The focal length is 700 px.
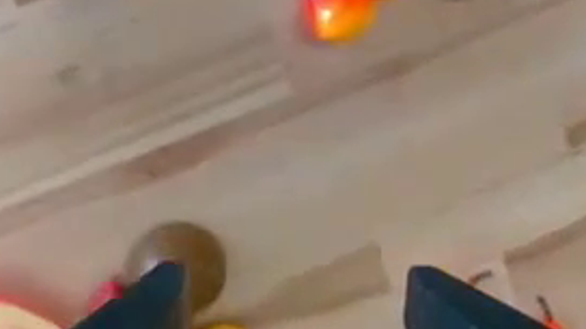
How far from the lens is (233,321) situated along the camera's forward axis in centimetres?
38.2

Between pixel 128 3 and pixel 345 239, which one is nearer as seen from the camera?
pixel 128 3

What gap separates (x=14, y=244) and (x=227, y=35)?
151 millimetres

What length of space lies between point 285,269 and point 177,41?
0.448 ft

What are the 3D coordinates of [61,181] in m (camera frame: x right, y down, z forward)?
(-0.117, 0.009, 0.341)

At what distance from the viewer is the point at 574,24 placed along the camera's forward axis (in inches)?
16.11

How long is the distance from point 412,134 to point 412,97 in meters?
0.02

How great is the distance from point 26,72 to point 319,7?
146mm

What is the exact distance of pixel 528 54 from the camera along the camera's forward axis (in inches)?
15.91

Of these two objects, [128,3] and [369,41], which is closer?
[128,3]

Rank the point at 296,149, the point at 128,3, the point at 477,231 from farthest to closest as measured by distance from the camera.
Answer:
the point at 477,231, the point at 296,149, the point at 128,3

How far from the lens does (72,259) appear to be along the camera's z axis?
13.76 inches

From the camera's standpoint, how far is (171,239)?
34.6cm

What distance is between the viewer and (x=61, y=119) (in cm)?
33.6

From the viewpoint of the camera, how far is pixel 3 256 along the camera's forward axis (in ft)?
1.11

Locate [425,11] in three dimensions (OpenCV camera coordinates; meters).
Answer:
(0.070, -0.082, 0.382)

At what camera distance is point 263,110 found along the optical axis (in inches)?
14.41

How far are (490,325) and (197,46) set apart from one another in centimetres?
28.8

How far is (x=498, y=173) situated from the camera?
0.41 m

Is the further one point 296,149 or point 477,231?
point 477,231

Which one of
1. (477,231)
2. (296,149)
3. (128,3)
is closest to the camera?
(128,3)

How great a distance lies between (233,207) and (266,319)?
67 mm

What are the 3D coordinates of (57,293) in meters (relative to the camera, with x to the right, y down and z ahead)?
(-0.122, 0.067, 0.350)
